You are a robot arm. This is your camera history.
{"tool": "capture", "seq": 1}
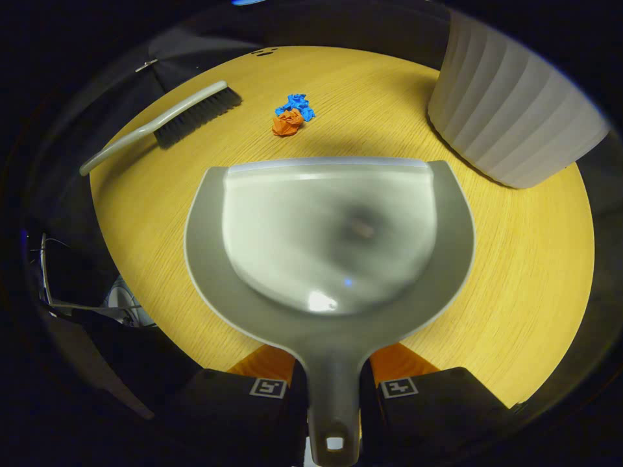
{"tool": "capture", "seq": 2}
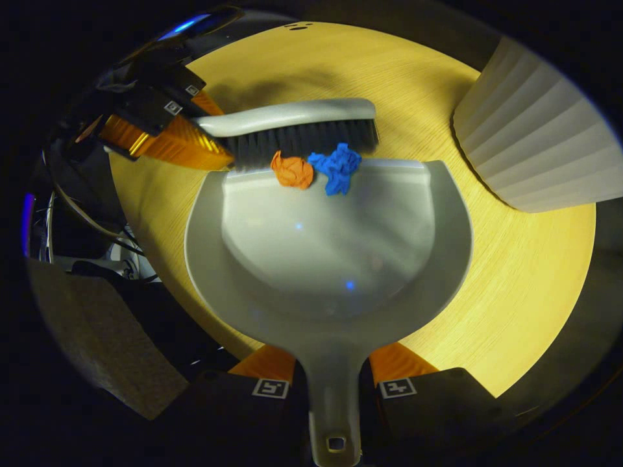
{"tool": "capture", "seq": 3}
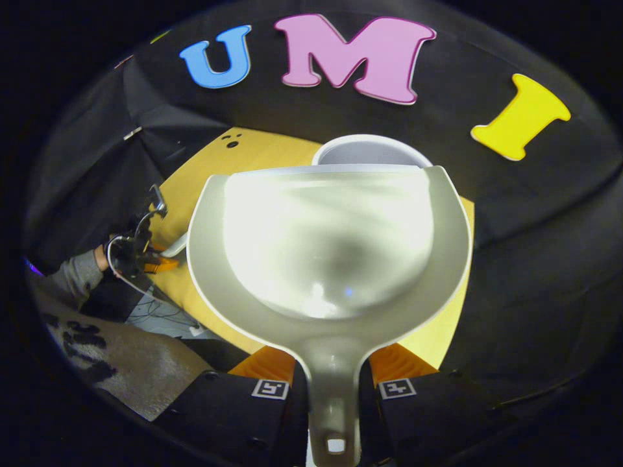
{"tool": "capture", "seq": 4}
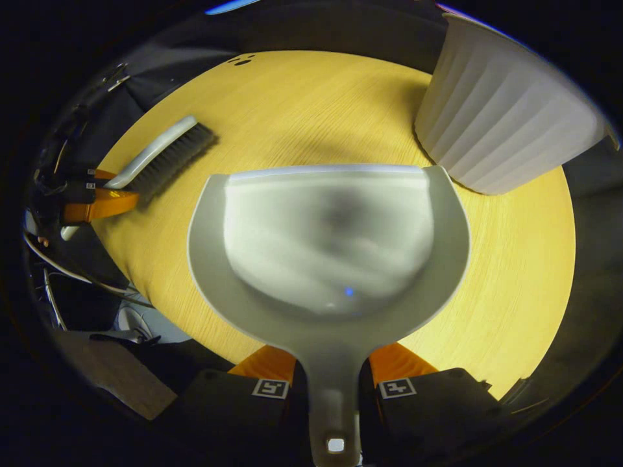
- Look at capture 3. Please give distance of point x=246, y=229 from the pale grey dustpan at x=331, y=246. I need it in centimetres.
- 7.5 centimetres
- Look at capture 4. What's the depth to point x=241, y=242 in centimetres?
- 17.0 centimetres
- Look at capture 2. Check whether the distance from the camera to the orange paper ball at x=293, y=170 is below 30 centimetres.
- yep
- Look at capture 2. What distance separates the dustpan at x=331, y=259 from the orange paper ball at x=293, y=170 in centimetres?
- 8.5 centimetres
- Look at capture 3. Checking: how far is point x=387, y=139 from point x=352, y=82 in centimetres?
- 20.9 centimetres
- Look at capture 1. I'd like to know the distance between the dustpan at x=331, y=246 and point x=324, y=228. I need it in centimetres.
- 1.7 centimetres
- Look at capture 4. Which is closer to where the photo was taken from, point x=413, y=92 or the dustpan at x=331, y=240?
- the dustpan at x=331, y=240
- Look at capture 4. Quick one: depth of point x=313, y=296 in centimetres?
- 15.4 centimetres
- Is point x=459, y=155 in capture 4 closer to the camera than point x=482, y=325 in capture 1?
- nope
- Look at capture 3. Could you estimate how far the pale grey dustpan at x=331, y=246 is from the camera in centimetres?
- 16.7 centimetres
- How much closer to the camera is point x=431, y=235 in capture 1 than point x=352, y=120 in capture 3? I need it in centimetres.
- 35.8 centimetres
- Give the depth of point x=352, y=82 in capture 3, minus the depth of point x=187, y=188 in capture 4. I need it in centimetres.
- 14.8 centimetres
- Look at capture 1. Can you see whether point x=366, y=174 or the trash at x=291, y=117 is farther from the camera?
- the trash at x=291, y=117
